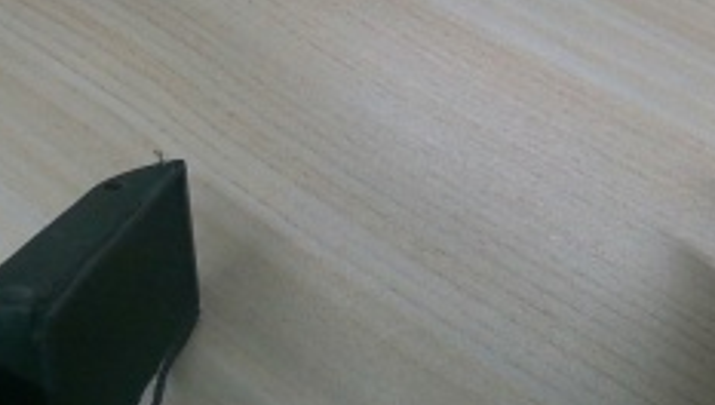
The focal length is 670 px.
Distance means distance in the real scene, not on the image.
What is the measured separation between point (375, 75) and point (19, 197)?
6.4cm

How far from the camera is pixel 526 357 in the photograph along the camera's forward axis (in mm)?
98

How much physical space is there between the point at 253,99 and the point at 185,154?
0.050ft

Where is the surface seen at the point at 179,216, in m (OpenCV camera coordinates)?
(-0.022, 0.002, 0.084)

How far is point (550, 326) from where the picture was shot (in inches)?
3.94

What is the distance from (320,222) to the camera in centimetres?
10.9

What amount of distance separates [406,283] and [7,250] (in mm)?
64

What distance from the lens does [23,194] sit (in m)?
0.116

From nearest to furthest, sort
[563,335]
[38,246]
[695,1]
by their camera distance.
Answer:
1. [38,246]
2. [563,335]
3. [695,1]

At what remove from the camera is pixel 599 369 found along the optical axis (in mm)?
97

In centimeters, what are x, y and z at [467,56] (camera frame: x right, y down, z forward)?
(2.1, -2.7, 12.1)

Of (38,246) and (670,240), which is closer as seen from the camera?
(38,246)

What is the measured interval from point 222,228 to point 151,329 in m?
0.034

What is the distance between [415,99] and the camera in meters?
0.118

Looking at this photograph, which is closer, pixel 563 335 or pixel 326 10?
pixel 563 335

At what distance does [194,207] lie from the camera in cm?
11.2

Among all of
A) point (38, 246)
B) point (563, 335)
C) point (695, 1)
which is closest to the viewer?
point (38, 246)

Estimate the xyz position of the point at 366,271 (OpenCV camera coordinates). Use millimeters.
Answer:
(2, 11, 106)

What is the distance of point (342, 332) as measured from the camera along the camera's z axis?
10.2cm

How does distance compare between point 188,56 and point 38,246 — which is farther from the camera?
point 188,56

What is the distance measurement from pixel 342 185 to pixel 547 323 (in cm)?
3.9

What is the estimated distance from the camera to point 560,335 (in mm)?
99
